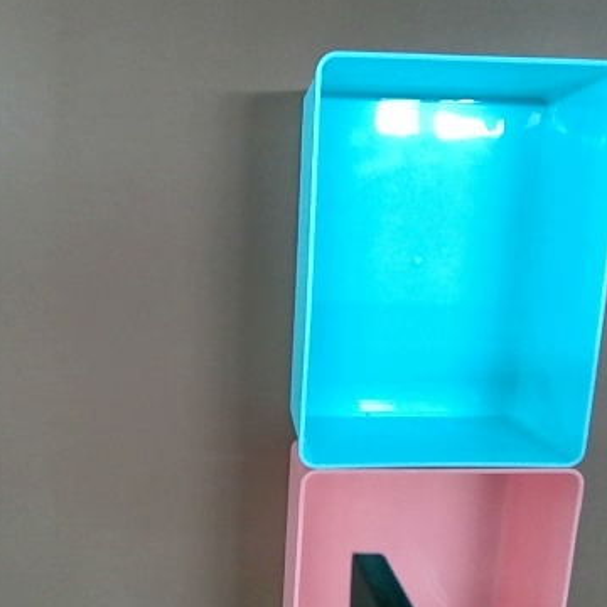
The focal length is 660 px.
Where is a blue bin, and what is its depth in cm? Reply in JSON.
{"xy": [457, 213], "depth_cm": 59.8}
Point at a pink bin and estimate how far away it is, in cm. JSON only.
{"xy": [476, 542], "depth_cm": 65.8}
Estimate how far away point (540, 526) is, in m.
0.601
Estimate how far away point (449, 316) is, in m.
0.616
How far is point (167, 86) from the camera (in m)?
0.566
